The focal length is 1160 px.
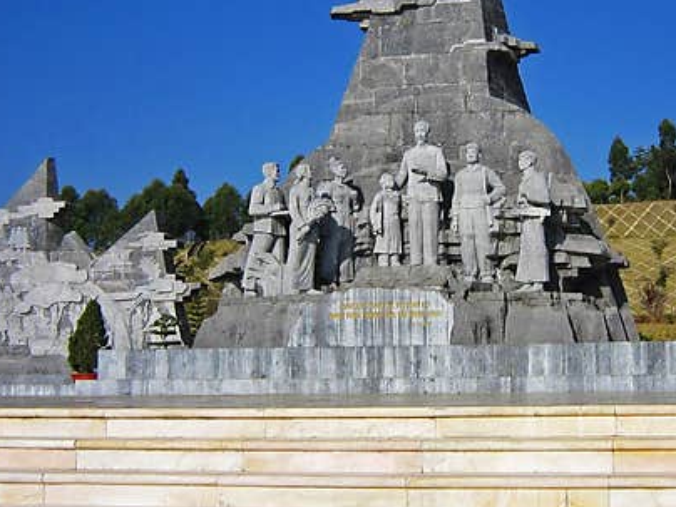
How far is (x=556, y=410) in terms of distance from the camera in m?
7.61

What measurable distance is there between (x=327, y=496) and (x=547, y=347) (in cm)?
621

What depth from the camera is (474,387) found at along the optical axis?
12823 millimetres

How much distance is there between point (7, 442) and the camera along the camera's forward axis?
27.9 ft

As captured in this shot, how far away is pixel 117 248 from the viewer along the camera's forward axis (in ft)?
77.4

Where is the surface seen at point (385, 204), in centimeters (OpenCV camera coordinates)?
(65, -65, 1559)

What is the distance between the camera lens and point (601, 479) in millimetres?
6867

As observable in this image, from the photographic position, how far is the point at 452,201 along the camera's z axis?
51.1 ft

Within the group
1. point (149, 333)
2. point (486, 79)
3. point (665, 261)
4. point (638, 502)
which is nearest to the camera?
point (638, 502)

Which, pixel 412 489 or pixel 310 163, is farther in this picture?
pixel 310 163

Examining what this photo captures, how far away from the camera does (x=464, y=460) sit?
742 cm

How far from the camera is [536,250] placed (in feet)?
48.0

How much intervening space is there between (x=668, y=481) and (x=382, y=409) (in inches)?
85.2

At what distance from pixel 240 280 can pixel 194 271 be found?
41001 mm

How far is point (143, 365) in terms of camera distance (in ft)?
47.0

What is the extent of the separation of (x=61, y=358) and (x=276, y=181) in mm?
9088

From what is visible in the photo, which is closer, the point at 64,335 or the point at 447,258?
the point at 447,258

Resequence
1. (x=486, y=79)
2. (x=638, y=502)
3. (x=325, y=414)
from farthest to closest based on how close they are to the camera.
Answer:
(x=486, y=79), (x=325, y=414), (x=638, y=502)

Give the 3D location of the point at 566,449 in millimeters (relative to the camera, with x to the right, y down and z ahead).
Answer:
(1453, 1247, 7254)

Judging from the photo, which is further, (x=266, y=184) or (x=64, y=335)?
(x=64, y=335)

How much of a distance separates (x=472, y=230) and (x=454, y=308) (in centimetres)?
140

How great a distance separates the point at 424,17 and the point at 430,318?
18.2 feet

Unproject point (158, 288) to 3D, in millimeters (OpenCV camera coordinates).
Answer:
(-3486, 694, 23076)
